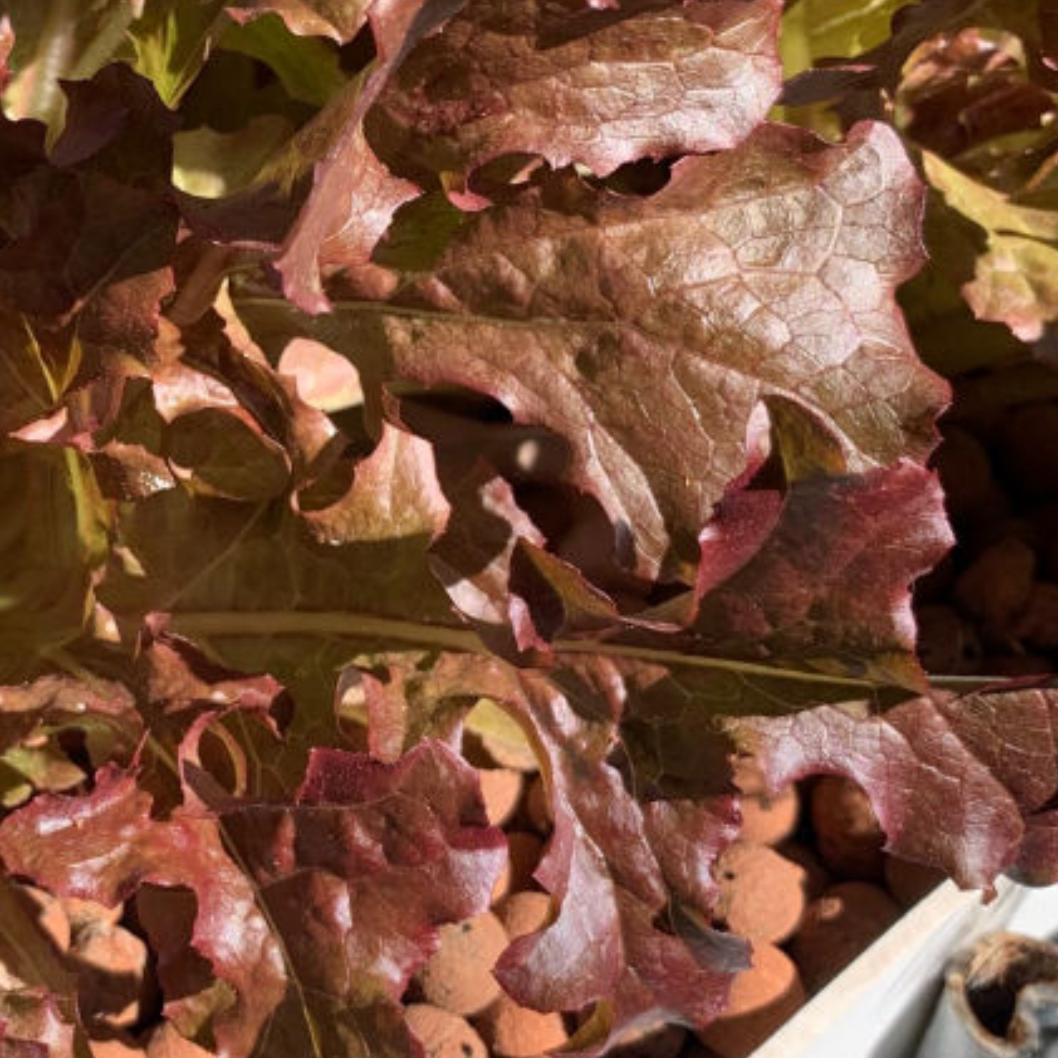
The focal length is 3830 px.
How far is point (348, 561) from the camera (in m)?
0.37
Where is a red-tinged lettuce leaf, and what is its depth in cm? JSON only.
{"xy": [667, 325], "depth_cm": 35.0}
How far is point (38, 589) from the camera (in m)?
0.40
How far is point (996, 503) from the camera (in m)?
0.44
